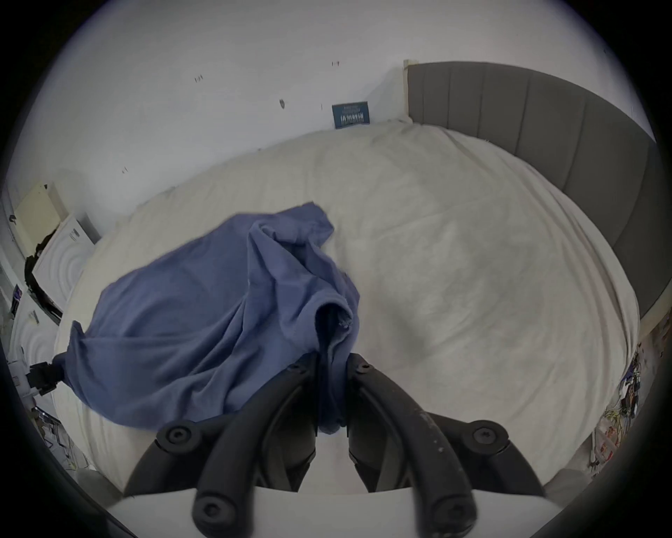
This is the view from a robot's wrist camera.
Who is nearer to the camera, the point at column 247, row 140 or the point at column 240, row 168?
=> point at column 240, row 168
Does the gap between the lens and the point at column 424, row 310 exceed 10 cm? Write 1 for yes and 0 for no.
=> 1
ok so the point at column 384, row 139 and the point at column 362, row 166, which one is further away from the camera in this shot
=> point at column 384, row 139
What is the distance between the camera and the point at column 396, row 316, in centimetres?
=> 18.1
